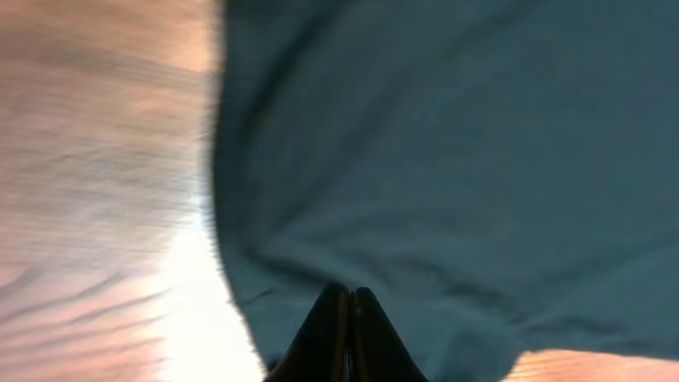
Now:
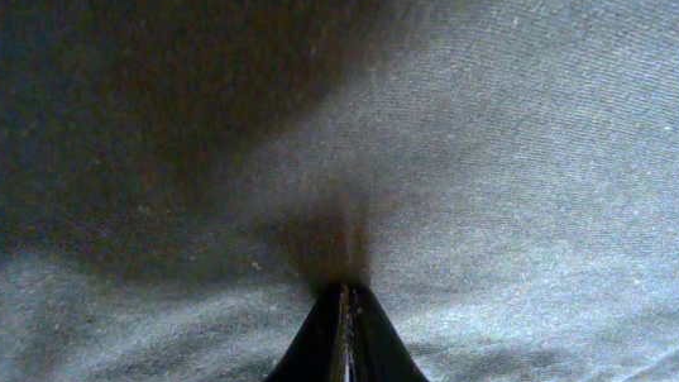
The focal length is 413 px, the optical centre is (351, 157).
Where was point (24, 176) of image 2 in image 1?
[327, 127]
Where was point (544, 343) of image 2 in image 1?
[495, 285]
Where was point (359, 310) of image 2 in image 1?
on the gripper
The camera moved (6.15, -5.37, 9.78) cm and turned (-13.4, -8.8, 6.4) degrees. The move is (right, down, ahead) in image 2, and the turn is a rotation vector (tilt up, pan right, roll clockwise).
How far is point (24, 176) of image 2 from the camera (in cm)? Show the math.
In image 1: (327, 127)
Lens distortion: small
Without the rotation = (327, 127) rotated by (13.4, 8.8, -6.4) degrees = (382, 26)
Parallax in x = 382 − 24 = 358 px
Pixels from centre = 382 − 351 = 31 px
Depth = (focal length × move right − pixels from centre × move ahead) ÷ parallax = (413 × 6.15 − 31 × 9.78) ÷ 358 = (2539.95 − 303.18) ÷ 358 = 2236.77 ÷ 358 = 6.2 cm
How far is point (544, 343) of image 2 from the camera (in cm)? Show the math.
In image 1: (495, 285)
Lens distortion: small
Without the rotation = (495, 285) rotated by (13.4, 8.8, -6.4) degrees = (572, 169)
Parallax in y = 169 − 343 = -174 px
Pixels from centre = 169 − 157 = 12 px
Depth = (focal length × move down − pixels from centre × move ahead) ÷ parallax = (413 × (-5.37) − 12 × 9.78) ÷ (-174) = (-2217.81 − 117.36) ÷ (-174) = -2335.17 ÷ (-174) = 13.4 cm
